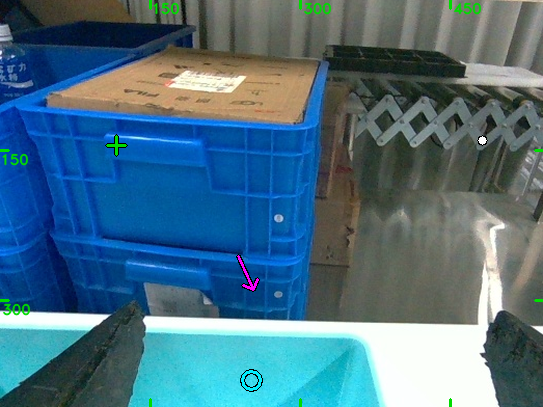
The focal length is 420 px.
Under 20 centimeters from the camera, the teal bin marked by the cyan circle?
No.
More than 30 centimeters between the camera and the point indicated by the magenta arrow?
Yes.
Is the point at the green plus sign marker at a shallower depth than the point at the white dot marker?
Yes.
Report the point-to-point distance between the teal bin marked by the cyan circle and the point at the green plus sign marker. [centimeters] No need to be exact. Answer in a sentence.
The real-world distance between the teal bin marked by the cyan circle and the point at the green plus sign marker is approximately 26 centimeters.
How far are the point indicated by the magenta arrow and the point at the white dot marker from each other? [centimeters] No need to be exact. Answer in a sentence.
The Euclidean distance from the point indicated by the magenta arrow to the point at the white dot marker measures 112 centimeters.
